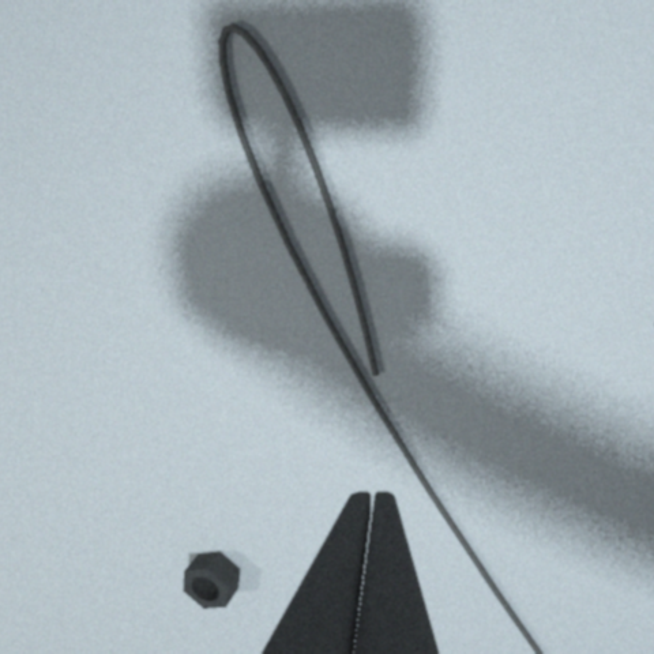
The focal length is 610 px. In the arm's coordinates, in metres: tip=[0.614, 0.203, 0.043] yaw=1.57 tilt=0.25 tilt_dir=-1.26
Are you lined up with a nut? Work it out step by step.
Nut: pixel (217, 572)
Where the gripper would land: (473, 297)
Error right in the image ≈ -0.130 m
Error up in the image ≈ -0.157 m
Image right, in the arm's axes = (cos(yaw), sin(yaw)) = (cos(1.57), sin(1.57)) = (0.001, 1.000)
Image up, in the arm's axes = (-sin(yaw), cos(yaw)) = (-1.000, 0.001)
Move = error right · image right + error up · image up = -0.130 · (0.001, 1.000) + (-0.157) · (-1.000, 0.001) = (0.157, -0.130) m
Target = tip + move = (0.614, 0.203) + (0.157, -0.130) = (0.771, 0.073) m
Length of the move = √(0.157² + (-0.130)²) = 0.204 m
Lined up (within 0.02 m)? 0.204 ≥ 0.02, so no
